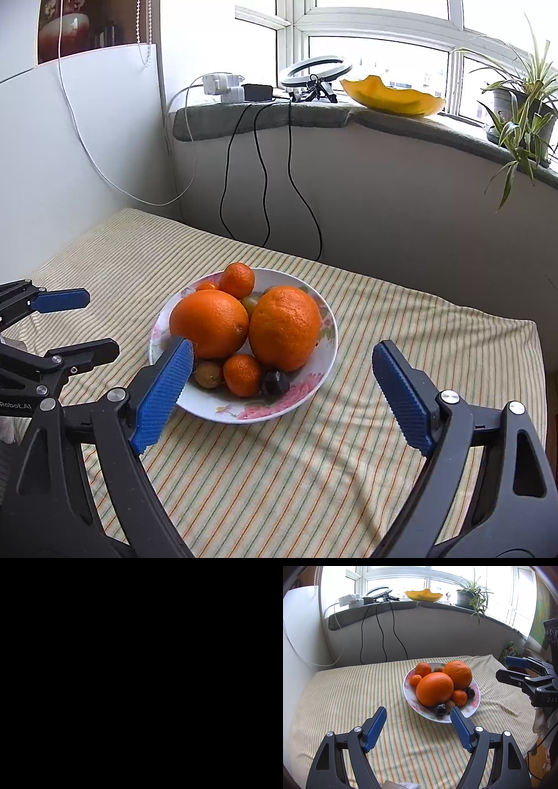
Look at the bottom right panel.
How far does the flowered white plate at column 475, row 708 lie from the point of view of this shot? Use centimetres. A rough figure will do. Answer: 19 cm
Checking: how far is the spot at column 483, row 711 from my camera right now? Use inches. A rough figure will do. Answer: 8 in
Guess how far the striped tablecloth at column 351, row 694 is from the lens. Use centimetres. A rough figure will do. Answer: 23 cm
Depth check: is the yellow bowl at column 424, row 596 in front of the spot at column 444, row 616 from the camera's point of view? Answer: yes
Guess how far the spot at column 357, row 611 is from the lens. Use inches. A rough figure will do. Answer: 13 in
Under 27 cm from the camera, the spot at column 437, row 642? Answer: no
